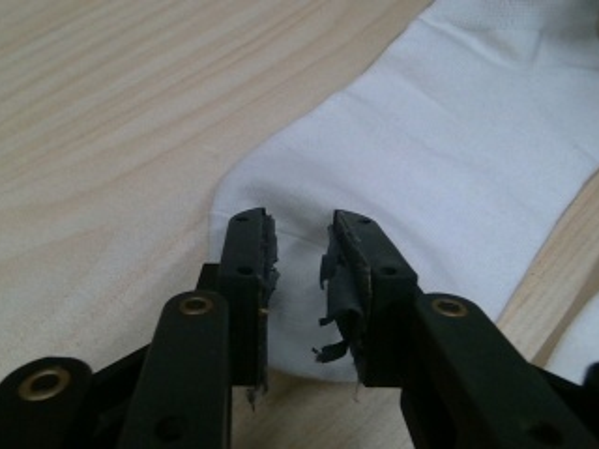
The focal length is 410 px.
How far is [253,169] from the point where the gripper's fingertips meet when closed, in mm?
32

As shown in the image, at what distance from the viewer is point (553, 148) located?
151 millimetres

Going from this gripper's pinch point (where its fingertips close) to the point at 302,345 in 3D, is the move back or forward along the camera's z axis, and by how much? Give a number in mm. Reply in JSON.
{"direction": "back", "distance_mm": 18}

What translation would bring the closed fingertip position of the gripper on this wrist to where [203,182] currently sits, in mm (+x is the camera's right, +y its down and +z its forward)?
(-30, -21, 10)

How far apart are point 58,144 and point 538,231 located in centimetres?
15.4

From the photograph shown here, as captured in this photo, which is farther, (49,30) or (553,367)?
(49,30)

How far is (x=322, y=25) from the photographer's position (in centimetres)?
16.4

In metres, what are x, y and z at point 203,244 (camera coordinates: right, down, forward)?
(-0.028, 0.006, 0.116)

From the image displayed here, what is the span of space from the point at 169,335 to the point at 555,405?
0.050 m

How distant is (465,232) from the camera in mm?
130

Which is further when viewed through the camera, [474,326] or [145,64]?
[145,64]

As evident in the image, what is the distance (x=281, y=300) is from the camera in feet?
0.324

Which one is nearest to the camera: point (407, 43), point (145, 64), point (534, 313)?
point (534, 313)

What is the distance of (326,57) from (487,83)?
63 millimetres

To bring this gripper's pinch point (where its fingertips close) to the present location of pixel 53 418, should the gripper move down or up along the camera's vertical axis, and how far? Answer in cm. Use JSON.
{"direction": "down", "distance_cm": 1.7}

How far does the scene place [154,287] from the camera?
108 millimetres

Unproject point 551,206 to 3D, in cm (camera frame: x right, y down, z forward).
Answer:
(8.2, -0.6, 13.9)

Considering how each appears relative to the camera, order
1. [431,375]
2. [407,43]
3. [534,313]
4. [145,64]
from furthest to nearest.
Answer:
[407,43] → [145,64] → [534,313] → [431,375]

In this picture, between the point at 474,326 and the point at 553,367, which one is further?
the point at 553,367

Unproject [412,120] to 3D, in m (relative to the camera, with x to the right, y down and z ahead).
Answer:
(0.040, -0.037, 0.148)

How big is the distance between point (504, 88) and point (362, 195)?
3.29 inches

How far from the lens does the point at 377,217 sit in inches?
4.59

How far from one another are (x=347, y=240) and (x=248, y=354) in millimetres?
32

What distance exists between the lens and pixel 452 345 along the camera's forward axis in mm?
59

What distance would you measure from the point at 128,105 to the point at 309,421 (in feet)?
0.369

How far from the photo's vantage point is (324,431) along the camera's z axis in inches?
3.91

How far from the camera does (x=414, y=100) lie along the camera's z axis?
15.3cm
